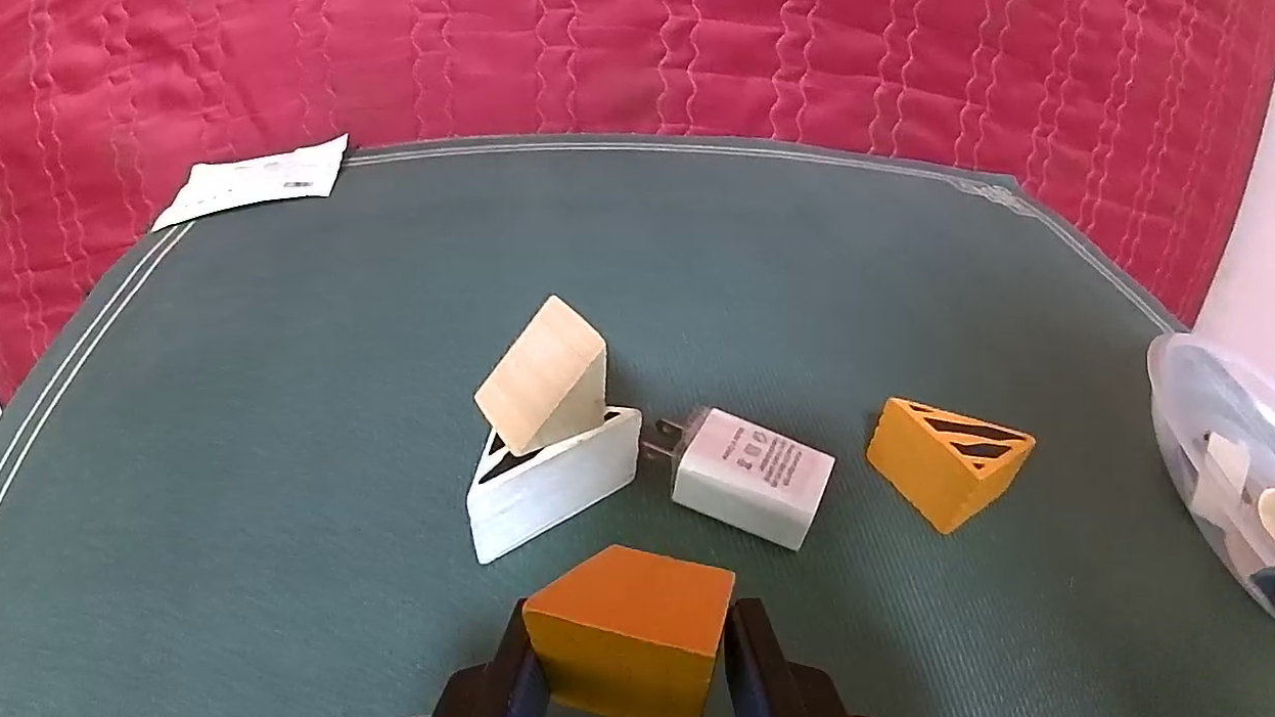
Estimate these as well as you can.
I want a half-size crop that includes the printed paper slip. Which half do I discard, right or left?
Right
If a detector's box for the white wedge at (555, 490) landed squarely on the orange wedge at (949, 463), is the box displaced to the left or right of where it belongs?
Right
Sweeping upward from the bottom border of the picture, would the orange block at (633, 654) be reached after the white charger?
No
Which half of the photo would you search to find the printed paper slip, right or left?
Left
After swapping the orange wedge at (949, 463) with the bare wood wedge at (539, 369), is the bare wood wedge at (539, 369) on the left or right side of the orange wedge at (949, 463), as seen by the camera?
Right
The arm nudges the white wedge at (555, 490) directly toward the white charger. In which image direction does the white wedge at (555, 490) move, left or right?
Right
